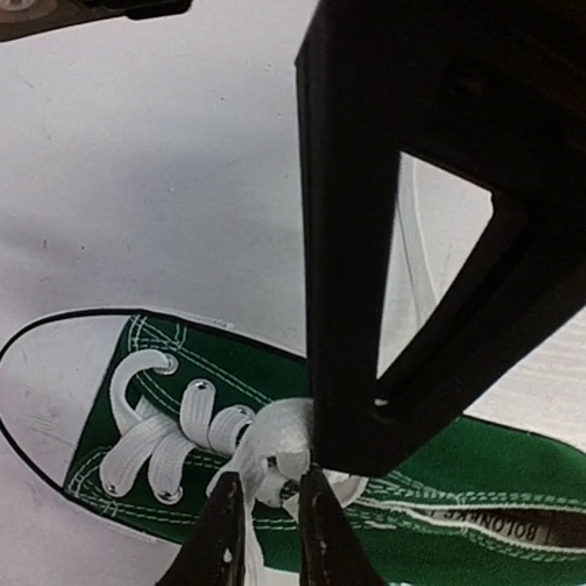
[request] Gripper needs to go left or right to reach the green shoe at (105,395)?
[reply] That's left.
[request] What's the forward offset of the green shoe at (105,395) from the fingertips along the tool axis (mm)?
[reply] 51mm from the fingertips.
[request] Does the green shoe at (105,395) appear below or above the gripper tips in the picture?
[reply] The green shoe at (105,395) appears above the gripper tips in the picture.
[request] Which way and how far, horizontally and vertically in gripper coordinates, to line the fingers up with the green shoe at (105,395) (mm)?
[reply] You'd move 61mm to the left and 23mm down.
